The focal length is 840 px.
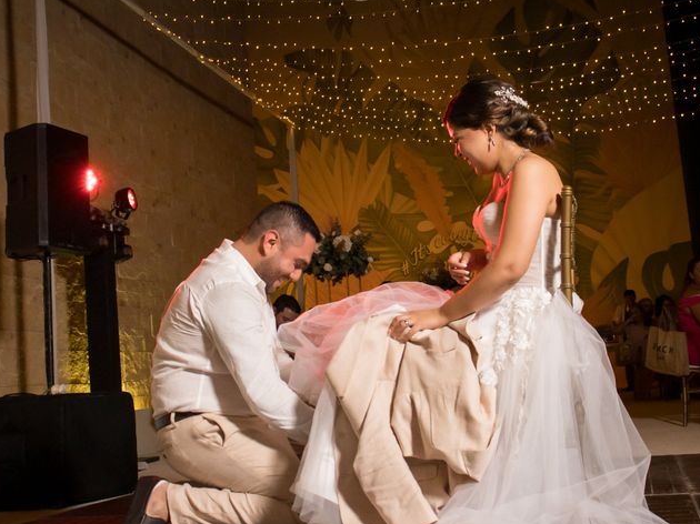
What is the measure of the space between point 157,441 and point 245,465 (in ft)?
12.3

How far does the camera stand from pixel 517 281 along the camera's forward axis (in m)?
2.36

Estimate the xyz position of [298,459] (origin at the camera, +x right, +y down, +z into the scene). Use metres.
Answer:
(-0.16, 0.63, 2.67)

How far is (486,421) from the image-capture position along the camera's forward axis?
2.18 metres

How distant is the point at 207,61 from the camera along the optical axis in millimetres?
6959

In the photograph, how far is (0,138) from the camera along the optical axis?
201 inches

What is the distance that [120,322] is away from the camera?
6.26 m

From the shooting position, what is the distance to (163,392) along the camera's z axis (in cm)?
266

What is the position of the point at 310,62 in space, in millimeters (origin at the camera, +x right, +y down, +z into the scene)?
(-444, -2243, 9440)

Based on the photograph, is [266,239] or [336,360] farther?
[266,239]

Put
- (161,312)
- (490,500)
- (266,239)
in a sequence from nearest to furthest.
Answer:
1. (490,500)
2. (266,239)
3. (161,312)

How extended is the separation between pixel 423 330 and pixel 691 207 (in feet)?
23.9

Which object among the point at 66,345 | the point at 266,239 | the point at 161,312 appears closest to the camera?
the point at 266,239

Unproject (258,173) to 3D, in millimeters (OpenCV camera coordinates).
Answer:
(-1034, -997, 9470)

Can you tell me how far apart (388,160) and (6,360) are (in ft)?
17.4

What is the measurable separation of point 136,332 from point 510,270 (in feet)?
15.5

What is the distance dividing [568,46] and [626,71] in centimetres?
67

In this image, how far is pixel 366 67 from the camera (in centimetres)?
936

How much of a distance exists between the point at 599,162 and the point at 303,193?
3.24 meters

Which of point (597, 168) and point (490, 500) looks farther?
point (597, 168)

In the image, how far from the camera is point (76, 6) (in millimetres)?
6034

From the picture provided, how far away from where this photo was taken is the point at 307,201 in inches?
372

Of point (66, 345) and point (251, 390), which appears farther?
point (66, 345)
